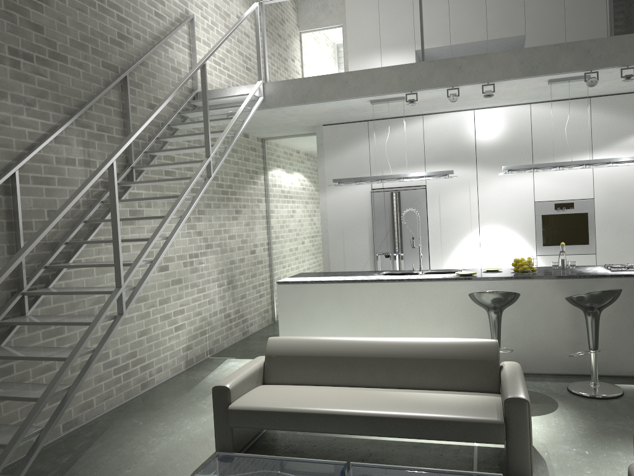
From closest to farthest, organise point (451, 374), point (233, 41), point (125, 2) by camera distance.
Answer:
1. point (451, 374)
2. point (125, 2)
3. point (233, 41)

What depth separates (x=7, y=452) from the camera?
114 inches

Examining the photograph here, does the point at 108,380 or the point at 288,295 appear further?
the point at 288,295

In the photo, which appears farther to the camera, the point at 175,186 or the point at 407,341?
the point at 175,186

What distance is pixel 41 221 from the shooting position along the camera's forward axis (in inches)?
172

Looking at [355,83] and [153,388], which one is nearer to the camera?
[153,388]

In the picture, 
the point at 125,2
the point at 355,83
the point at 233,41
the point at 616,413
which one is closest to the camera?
the point at 616,413

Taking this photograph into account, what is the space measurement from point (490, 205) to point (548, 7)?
396cm

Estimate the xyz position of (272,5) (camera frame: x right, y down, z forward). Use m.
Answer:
(-0.77, -4.04, 9.57)

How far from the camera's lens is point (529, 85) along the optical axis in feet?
20.0

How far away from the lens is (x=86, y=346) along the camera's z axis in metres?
4.78

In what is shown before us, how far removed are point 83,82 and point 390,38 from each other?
20.4 feet

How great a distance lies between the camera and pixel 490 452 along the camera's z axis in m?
3.76

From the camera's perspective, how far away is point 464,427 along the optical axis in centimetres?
329

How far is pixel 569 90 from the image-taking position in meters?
6.45

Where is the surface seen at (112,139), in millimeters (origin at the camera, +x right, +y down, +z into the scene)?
(-1951, -939, 5251)

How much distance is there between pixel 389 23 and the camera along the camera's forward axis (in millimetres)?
9639

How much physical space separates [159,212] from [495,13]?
662 cm

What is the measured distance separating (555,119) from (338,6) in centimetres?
542

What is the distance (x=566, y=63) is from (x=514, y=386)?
3.68 m

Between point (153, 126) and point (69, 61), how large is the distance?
1270 mm

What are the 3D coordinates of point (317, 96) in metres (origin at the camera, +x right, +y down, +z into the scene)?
(0.01, -1.63, 6.34)

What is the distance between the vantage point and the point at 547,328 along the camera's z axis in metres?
5.38
